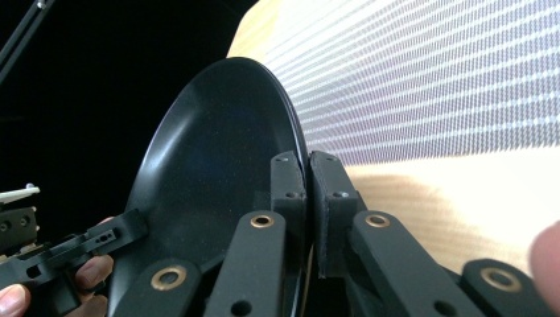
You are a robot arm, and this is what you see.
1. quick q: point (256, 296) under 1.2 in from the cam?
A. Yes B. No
B.
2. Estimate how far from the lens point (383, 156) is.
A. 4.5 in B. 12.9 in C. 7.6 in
C.
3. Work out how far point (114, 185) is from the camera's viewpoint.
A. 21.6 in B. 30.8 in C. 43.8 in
C.
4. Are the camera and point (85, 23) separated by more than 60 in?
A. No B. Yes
A.
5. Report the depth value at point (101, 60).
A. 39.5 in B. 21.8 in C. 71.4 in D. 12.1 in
A.
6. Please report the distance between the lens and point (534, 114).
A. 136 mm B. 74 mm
A.
